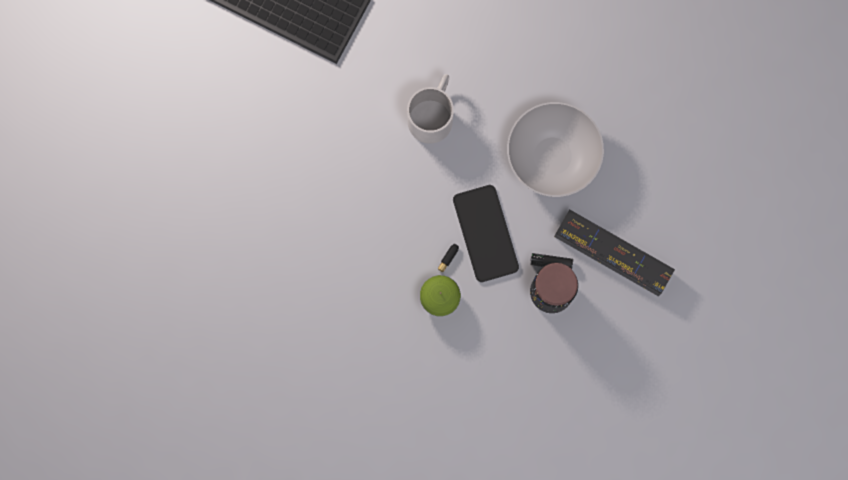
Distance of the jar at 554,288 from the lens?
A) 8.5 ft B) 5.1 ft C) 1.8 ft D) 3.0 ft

A

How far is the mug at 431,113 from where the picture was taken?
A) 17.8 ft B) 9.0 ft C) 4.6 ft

B

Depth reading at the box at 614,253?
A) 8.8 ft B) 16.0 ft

A

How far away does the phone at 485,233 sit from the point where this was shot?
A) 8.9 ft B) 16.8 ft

A

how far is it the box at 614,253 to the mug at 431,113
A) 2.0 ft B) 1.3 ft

B

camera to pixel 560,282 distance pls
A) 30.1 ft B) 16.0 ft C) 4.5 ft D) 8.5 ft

D

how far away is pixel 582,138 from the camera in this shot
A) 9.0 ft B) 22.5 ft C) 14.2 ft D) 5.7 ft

A

